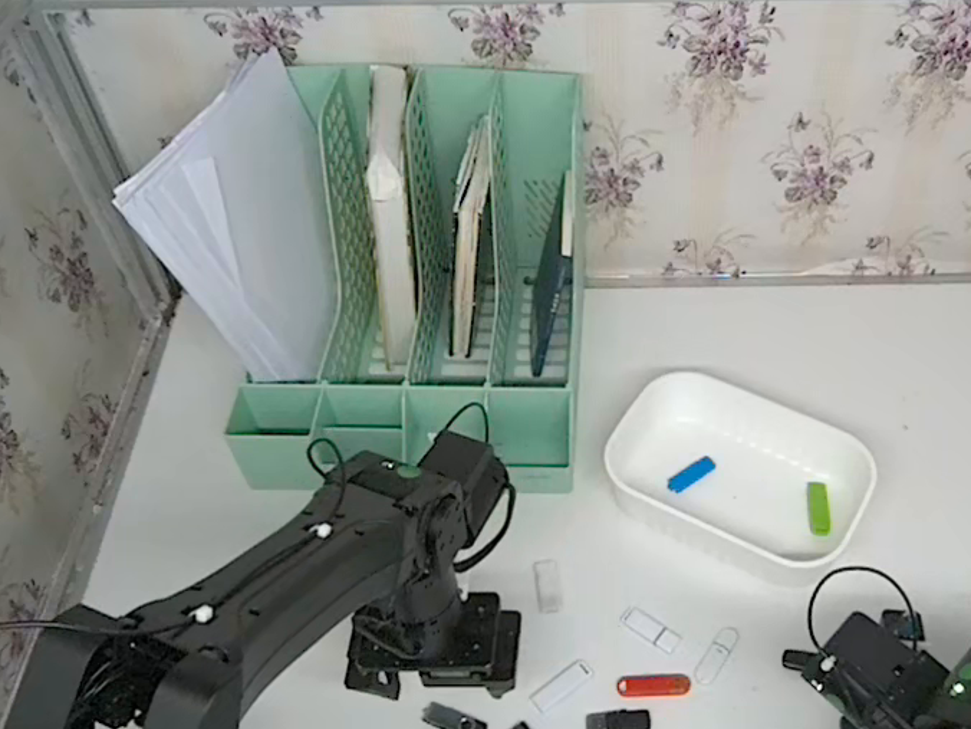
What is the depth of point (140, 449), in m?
1.08
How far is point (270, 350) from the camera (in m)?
1.04
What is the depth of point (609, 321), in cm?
121.4
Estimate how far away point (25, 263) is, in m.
1.01
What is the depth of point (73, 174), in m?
1.09
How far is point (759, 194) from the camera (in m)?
1.19
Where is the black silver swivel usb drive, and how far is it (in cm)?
(468, 728), 88.7 cm
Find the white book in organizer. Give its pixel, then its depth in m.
(387, 174), 0.947 m
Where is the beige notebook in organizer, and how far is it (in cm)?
(470, 184), 102.3 cm
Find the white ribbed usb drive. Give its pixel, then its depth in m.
(651, 630), 0.947 m
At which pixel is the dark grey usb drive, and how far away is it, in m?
(611, 723), 0.897 m
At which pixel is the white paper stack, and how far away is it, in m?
(242, 203), 0.977 m
